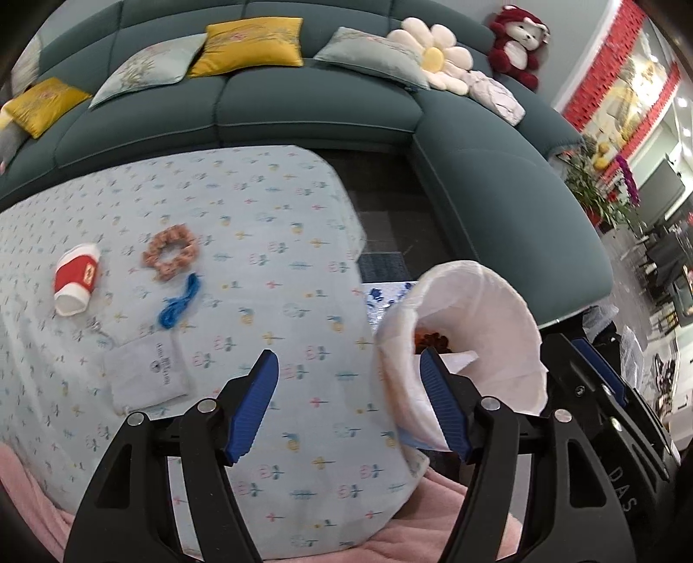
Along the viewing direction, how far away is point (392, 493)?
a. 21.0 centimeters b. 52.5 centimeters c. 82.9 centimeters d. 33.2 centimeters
a
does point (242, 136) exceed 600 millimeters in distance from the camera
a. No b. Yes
b
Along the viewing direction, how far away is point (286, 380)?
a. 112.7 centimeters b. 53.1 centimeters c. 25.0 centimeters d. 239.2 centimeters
c
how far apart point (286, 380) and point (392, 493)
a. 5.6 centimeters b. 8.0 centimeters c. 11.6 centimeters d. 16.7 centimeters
d
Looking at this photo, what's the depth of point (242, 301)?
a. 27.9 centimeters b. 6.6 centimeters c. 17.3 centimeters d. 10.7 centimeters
a
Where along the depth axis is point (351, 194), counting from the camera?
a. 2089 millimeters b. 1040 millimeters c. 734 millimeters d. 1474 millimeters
b
